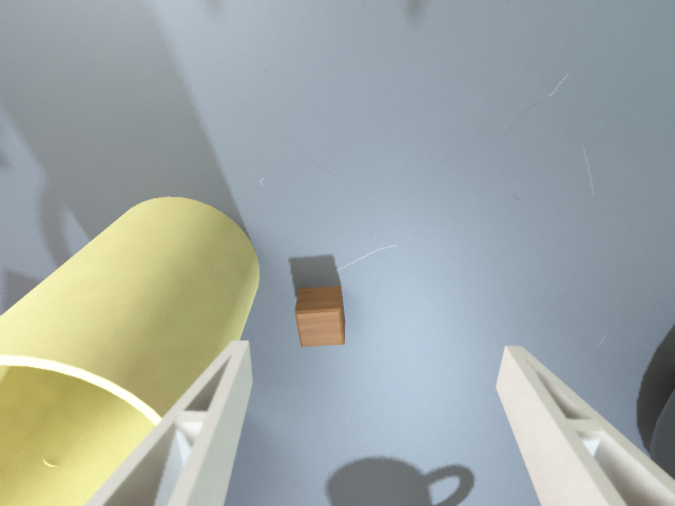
Prompt: Distance of the cube @ <321, 316> from camera < 9 cm?
a) Yes
b) No
Response: b) No

Prompt: How big is the depth gap between pixel <18, 189> and the mug @ <117, 339>?
a) 8.2 cm
b) 4.9 cm
Response: a) 8.2 cm

Prompt: What distance separates pixel <215, 26> from the camera?
a) 2.1 cm
b) 16.3 cm
c) 8.2 cm
d) 4.2 cm
Response: b) 16.3 cm

Prompt: Order pixel <360, 62> and pixel <392, 458> by distance to the camera: which is closest?
a) pixel <360, 62>
b) pixel <392, 458>
Response: a) pixel <360, 62>

